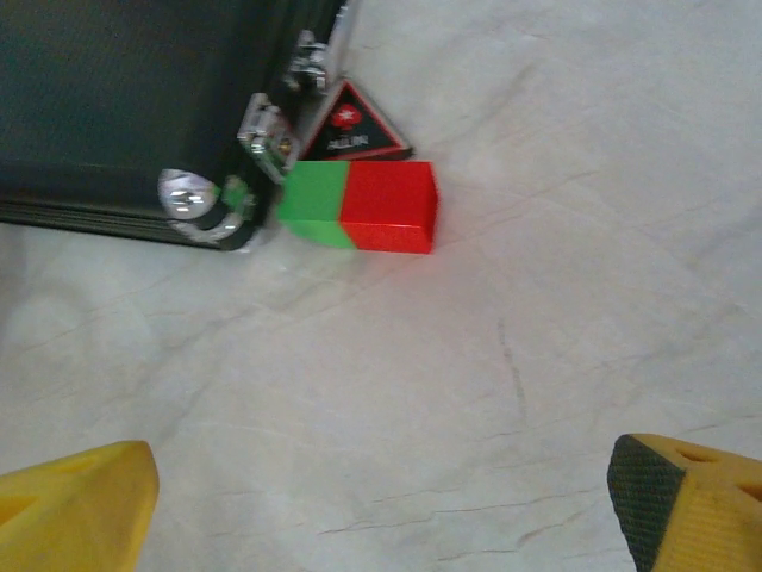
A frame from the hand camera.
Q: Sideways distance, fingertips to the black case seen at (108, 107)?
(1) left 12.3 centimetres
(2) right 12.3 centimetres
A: 1
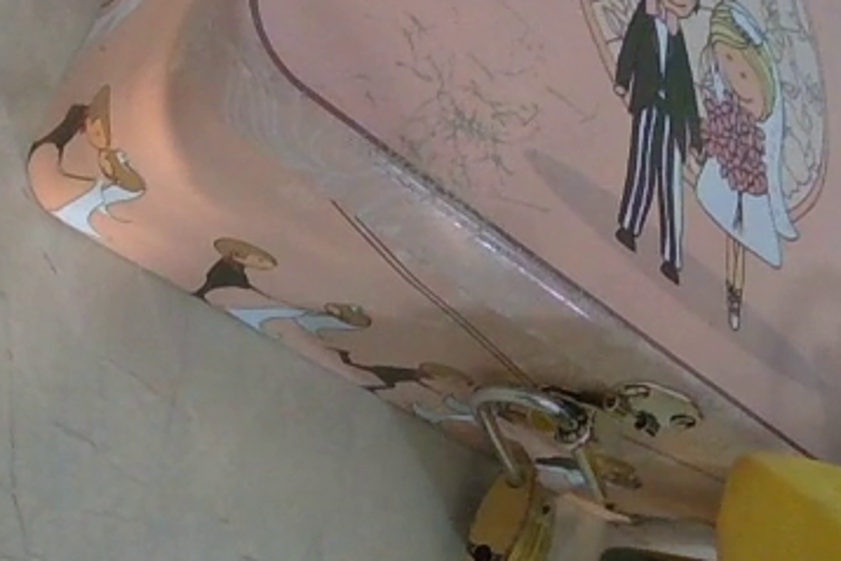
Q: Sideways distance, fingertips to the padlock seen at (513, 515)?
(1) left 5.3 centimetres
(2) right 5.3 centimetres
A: 2
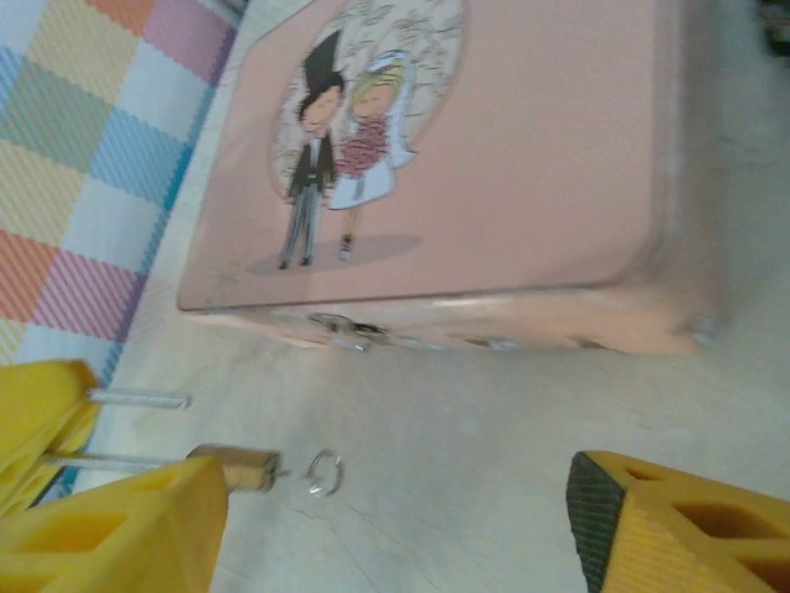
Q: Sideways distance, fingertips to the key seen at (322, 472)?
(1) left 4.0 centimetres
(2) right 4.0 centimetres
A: 1
